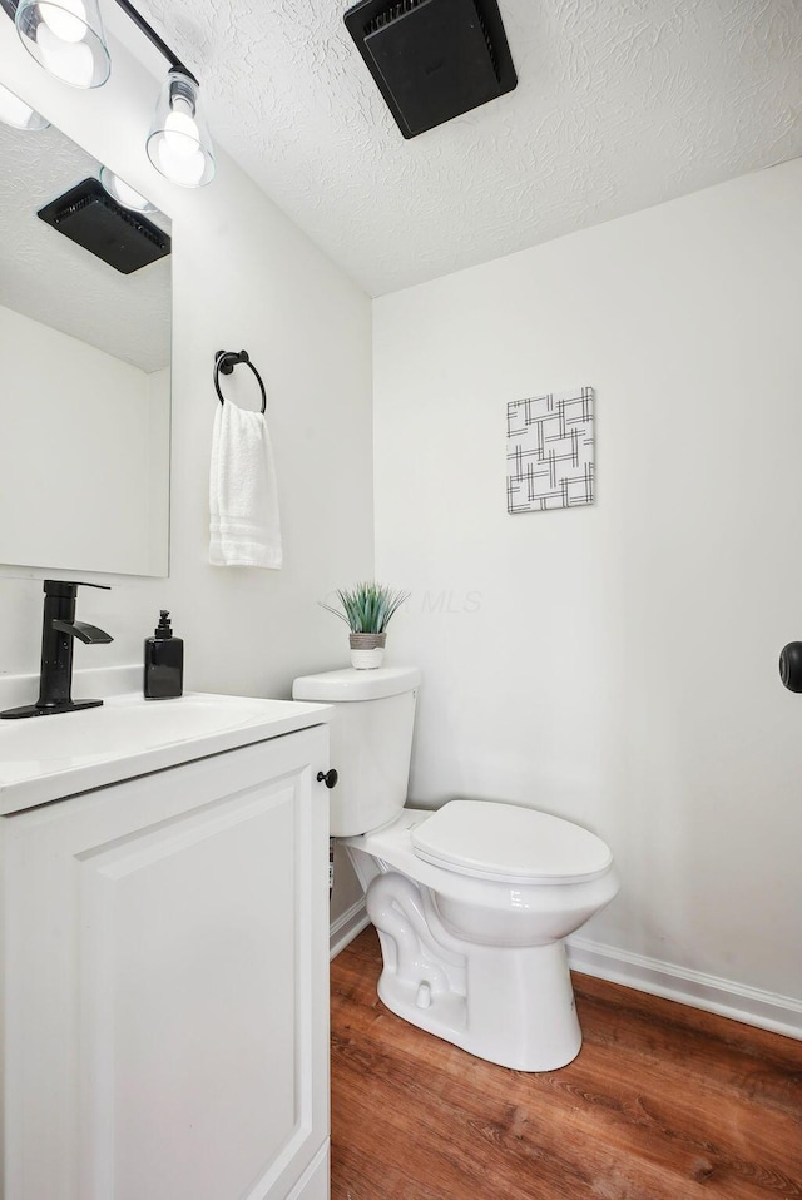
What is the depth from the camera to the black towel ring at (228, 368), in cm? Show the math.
Edges: (217, 351), (264, 414)
Actual span parallel to the image plane ≈ 19.2 cm
Span in the image = √((264 − 217)² + (414 − 351)²) = 79 px
Focal length ≈ 540 px
Depth = focal length × actual span / span in the image = 540 × 19.2 / 79 = 131.2 cm
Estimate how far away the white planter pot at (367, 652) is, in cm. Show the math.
Edges: (367, 633), (367, 670)
Actual span parallel to the image plane ≈ 11.0 cm
Span in the image = 670 − 633 = 37 px
Depth = focal length × actual span / span in the image = 540 × 11.0 / 37 = 160.5 cm
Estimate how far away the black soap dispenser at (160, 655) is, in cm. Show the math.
Edges: (164, 610), (162, 700)
Actual span parallel to the image plane ≈ 17.9 cm
Span in the image = √((164 − 162)² + (700 − 610)²) = 90 px
Depth = focal length × actual span / span in the image = 540 × 17.9 / 90 = 107.4 cm
